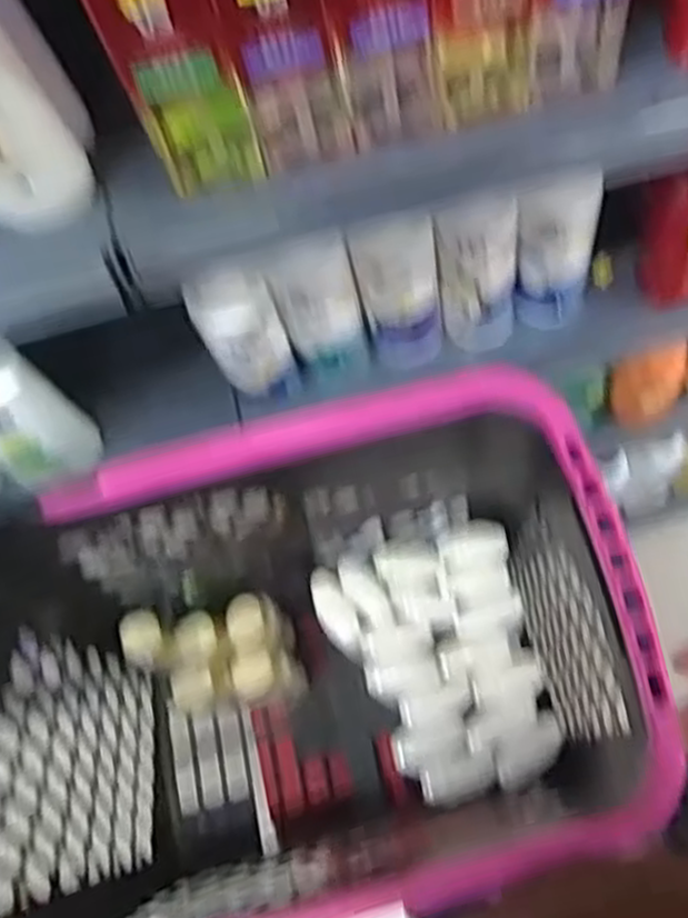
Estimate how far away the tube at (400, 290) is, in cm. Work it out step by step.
Endpoints: (390, 218), (409, 368)
True span ≈ 14.1 cm
Span in the image = sqrt((409 - 390)^2 + (368 - 218)^2) = 151 px
Focal length ≈ 880 px
Distance = focal length * true span / span in the image = 880 * 14.1 / 151 = 82.2 cm
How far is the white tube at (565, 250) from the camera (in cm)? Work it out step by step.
Endpoints: (561, 175), (559, 326)
True span ≈ 14.3 cm
Span in the image = sqrt((561 - 559)^2 + (326 - 175)^2) = 151 px
Distance = focal length * true span / span in the image = 880 * 14.3 / 151 = 83.3 cm
